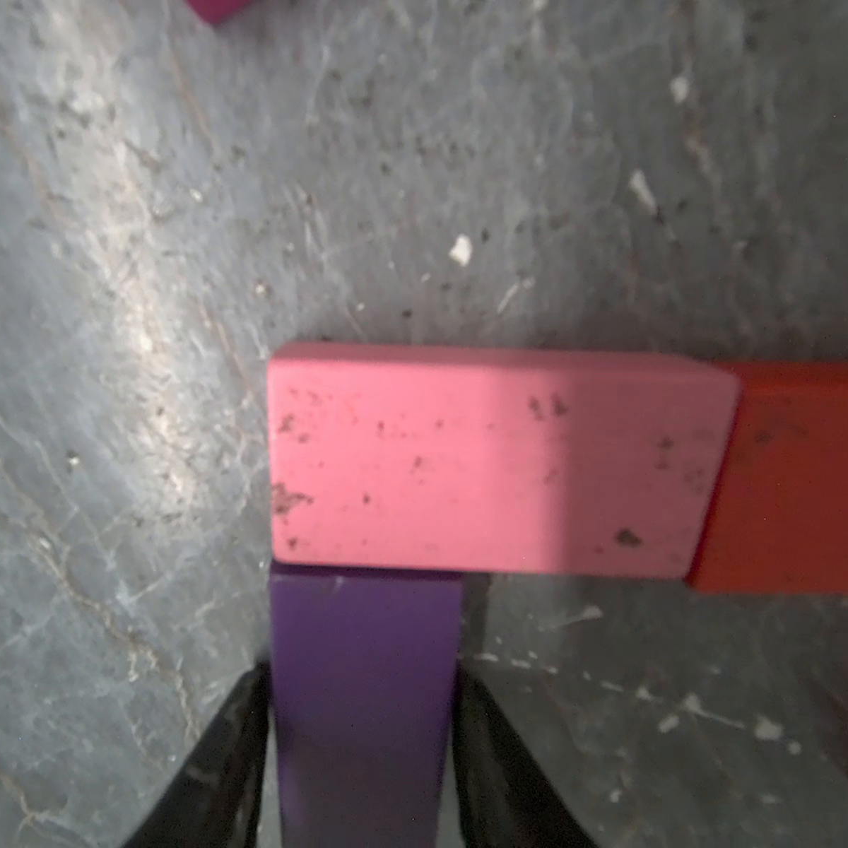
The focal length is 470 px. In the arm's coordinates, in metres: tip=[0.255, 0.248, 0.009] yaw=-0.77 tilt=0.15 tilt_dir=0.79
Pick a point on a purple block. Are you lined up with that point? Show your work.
Purple block: at (362, 698)
Spot straight below the gripper: (369, 695)
Offset right in the image ≈ -0.001 m
Offset up in the image ≈ 0.013 m
Image right, in the arm's axes = (cos(yaw), sin(yaw)) = (cos(-0.77), sin(-0.77)) = (0.718, -0.696)
Image up, in the arm's axes = (-sin(yaw), cos(yaw)) = (0.696, 0.718)
Move = offset right * image right + offset up * image up = -0.001 * (0.718, -0.696) + 0.013 * (0.696, 0.718) = (0.008, 0.010) m
Target = tip + move = (0.255, 0.248) + (0.008, 0.010) = (0.263, 0.258) m
Length of the move = sqrt(0.008^2 + 0.010^2) = 0.013 m
Lined up (within 0.02 m)? 0.013 < 0.02, so yes
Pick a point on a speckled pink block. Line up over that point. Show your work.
Speckled pink block: at (491, 463)
Spot straight below the gripper: (369, 695)
Offset right in the image ≈ 0.016 m
Offset up in the image ≈ 0.053 m
Image right, in the arm's axes = (cos(yaw), sin(yaw)) = (cos(-0.77), sin(-0.77)) = (0.718, -0.696)
Image up, in the arm's axes = (-sin(yaw), cos(yaw)) = (0.696, 0.718)
Move = offset right * image right + offset up * image up = 0.016 * (0.718, -0.696) + 0.053 * (0.696, 0.718) = (0.048, 0.027) m
Target = tip + move = (0.255, 0.248) + (0.048, 0.027) = (0.303, 0.275) m
Length of the move = sqrt(0.048^2 + 0.027^2) = 0.055 m
Lined up to begin with (within 0.02 m)? 0.055 >= 0.02, so no
